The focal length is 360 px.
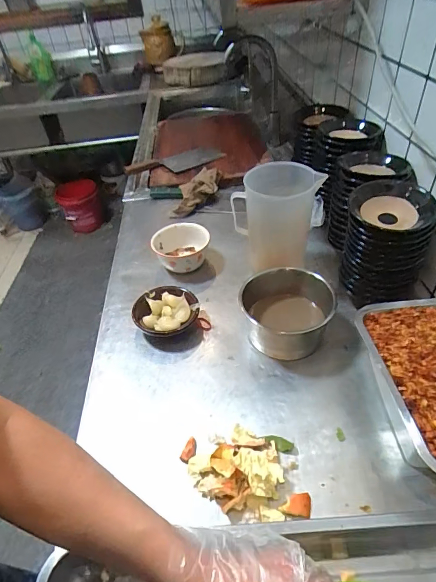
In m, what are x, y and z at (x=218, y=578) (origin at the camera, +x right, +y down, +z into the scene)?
(0.000, 0.219, 0.278)

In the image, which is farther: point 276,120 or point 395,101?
point 276,120

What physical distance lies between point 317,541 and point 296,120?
3.172 ft

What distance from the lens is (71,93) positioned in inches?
80.60

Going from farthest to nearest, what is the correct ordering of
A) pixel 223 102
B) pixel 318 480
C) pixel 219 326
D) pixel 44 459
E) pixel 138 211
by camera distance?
1. pixel 223 102
2. pixel 138 211
3. pixel 219 326
4. pixel 318 480
5. pixel 44 459

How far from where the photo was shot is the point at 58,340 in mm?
2037

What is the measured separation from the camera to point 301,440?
50.7cm

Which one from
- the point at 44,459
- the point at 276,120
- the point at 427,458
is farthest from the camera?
the point at 276,120

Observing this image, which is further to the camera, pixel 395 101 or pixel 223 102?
pixel 223 102

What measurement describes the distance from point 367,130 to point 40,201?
7.429 ft

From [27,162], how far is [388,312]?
256.9 centimetres

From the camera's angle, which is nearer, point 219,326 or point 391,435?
point 391,435

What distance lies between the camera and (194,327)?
685 millimetres

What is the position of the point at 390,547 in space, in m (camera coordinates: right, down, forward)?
(0.188, 0.280, 0.398)

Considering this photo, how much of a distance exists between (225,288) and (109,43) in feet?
5.757

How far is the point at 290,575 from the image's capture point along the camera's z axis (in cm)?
28.6

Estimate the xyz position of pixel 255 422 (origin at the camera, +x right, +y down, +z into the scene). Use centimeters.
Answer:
(5.5, 19.2, 53.2)

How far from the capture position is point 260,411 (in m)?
0.544

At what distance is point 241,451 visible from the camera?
0.478 m

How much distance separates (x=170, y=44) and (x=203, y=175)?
1168 mm

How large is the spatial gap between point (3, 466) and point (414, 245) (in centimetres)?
57.8

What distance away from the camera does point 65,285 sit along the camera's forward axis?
2187mm

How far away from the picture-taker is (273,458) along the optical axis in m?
0.472
